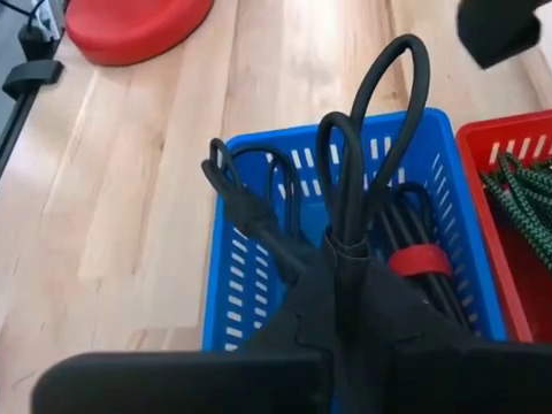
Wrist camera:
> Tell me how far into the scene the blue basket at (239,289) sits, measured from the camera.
18cm
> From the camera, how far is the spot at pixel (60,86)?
37cm
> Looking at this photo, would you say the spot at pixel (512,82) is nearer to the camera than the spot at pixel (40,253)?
yes
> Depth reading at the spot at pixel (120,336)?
23cm
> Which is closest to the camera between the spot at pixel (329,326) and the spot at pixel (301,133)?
the spot at pixel (329,326)
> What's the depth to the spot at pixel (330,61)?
29cm
